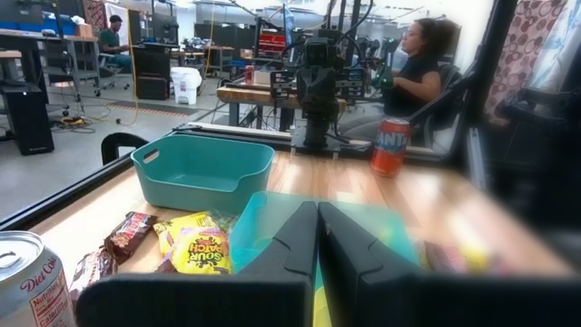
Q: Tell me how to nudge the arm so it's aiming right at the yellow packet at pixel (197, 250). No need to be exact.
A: Shift 12 cm left and 15 cm down.
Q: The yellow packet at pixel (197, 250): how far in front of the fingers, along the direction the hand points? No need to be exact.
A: 18 cm more.
